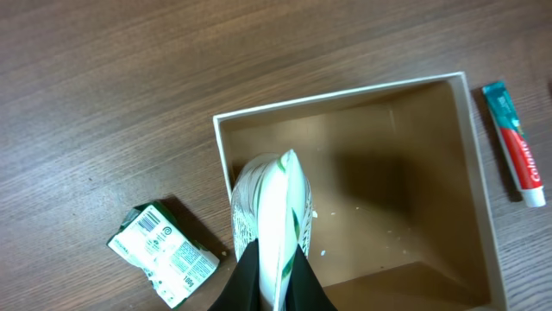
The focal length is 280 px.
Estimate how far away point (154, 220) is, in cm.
25.0
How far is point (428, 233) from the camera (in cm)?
28.8
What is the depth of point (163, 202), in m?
0.280
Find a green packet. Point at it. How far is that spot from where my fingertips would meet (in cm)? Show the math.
Where the fingertips would meet: pixel (273, 255), depth ~ 9.5 cm
Green packet: pixel (177, 263), depth ~ 24.9 cm
Forward = object depth - fingertip depth = 24.9 - 9.5 = 15.4 cm
Right of the fingertips ~ -8.8 cm
Down from the fingertips ~ 6.2 cm
Straight-line distance = sqrt(forward**2 + right**2 + down**2) = sqrt(15.4**2 + (-8.8)**2 + 6.2**2) = 18.8 cm
